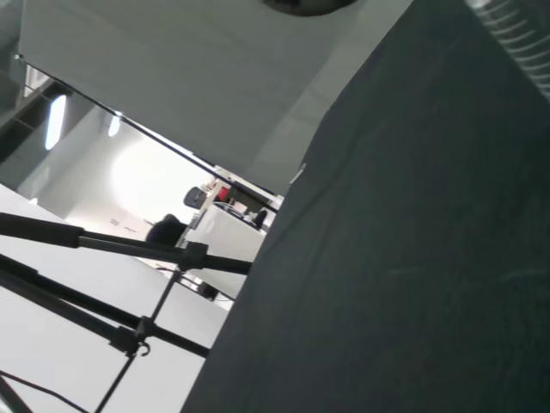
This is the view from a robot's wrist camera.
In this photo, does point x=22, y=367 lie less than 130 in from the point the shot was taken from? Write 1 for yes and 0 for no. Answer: 1
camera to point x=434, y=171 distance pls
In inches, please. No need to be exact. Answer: 12 in
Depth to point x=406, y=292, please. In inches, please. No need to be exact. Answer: 10 in
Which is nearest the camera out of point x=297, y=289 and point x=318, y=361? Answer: point x=318, y=361
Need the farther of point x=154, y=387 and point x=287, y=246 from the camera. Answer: point x=154, y=387
